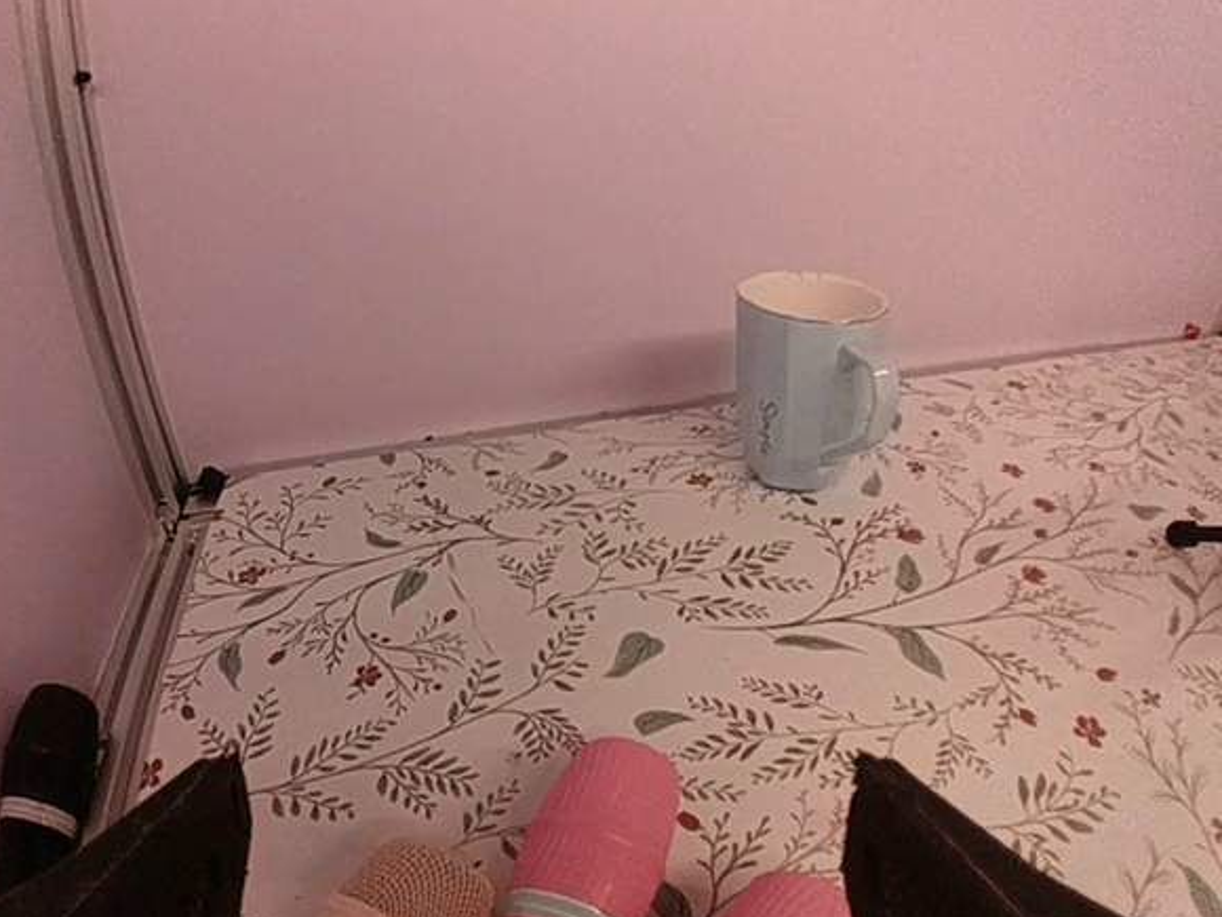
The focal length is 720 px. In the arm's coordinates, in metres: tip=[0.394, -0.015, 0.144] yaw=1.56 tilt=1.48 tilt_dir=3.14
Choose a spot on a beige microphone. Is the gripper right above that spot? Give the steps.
Beige microphone: at (414, 907)
Going straight down, the gripper lands: below the picture
Error right in the picture ≈ -0.040 m
Error up in the picture ≈ 0.024 m
Picture right, in the arm's axes = (cos(yaw), sin(yaw)) = (cos(1.56), sin(1.56)) = (0.011, 1.000)
Picture up, in the arm's axes = (-sin(yaw), cos(yaw)) = (-1.000, 0.011)
Move = error right × picture right + error up × picture up = -0.040 × (0.011, 1.000) + 0.024 × (-1.000, 0.011) = (-0.024, -0.040) m
Target = tip + move = (0.394, -0.015) + (-0.024, -0.040) = (0.370, -0.055) m
Distance to move = √((-0.024)² + (-0.040)²) = 0.047 m
Lined up (within 0.02 m)? 0.047 ≥ 0.02, so no
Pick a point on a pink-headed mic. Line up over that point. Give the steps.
Pink-headed mic: at (586, 875)
Going straight down, the gripper lands: below the picture
Error right in the picture ≈ 0.007 m
Error up in the picture ≈ 0.036 m
Picture right, in the arm's axes = (cos(yaw), sin(yaw)) = (cos(1.56), sin(1.56)) = (0.011, 1.000)
Picture up, in the arm's axes = (-sin(yaw), cos(yaw)) = (-1.000, 0.011)
Move = error right × picture right + error up × picture up = 0.007 × (0.011, 1.000) + 0.036 × (-1.000, 0.011) = (-0.036, 0.007) m
Target = tip + move = (0.394, -0.015) + (-0.036, 0.007) = (0.358, -0.008) m
Distance to move = √((-0.036)² + 0.007²) = 0.037 m
Lined up before the move (within 0.02 m)? 0.037 ≥ 0.02, so no
